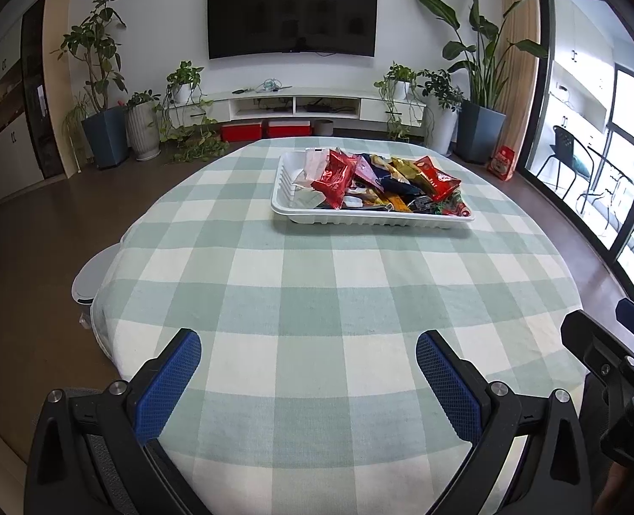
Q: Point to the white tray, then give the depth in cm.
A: (312, 217), 31.3 centimeters
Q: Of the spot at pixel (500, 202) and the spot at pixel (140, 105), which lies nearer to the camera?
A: the spot at pixel (500, 202)
